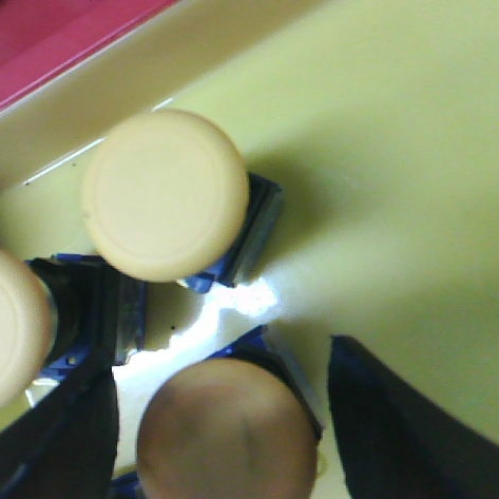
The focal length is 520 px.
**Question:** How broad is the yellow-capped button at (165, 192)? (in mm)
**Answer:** Approximately 36 millimeters.

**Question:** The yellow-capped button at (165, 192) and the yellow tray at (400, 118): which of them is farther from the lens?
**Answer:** My answer is the yellow tray.

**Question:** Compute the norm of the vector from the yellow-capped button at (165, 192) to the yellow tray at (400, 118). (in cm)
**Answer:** Straight line: 10.3 centimeters.

